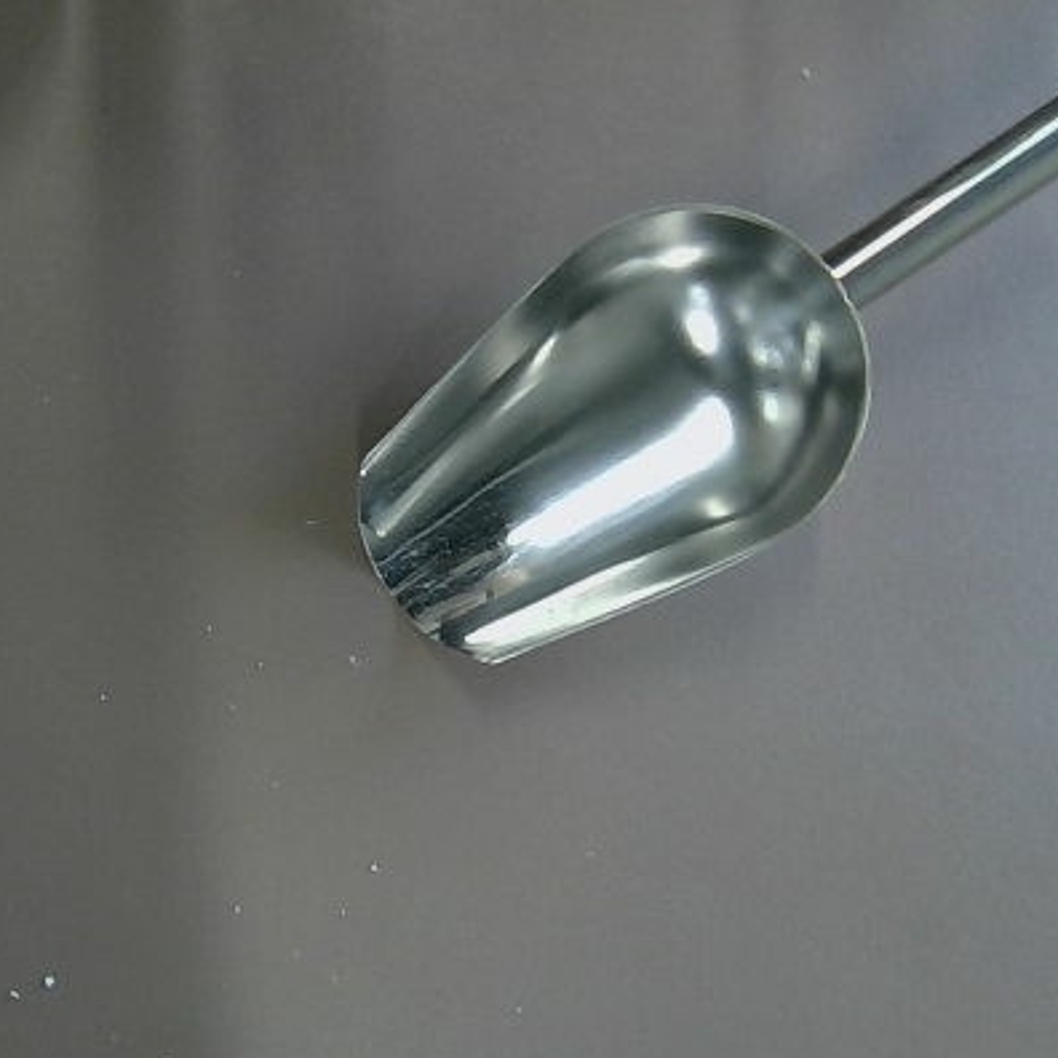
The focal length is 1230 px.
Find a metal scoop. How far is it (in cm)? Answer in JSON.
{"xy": [629, 442], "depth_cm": 35.0}
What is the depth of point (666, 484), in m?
0.350
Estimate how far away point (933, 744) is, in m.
0.377
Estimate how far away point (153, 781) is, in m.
0.370
